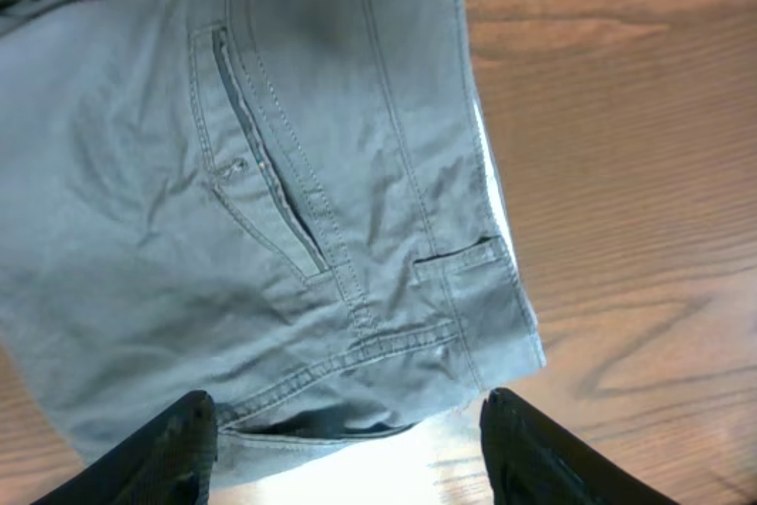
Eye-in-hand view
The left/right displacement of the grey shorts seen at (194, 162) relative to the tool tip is 8 centimetres left.
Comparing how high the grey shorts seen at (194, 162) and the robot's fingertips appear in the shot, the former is higher.
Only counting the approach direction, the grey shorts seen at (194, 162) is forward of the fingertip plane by 16 centimetres.
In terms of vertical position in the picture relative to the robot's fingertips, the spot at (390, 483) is further down.
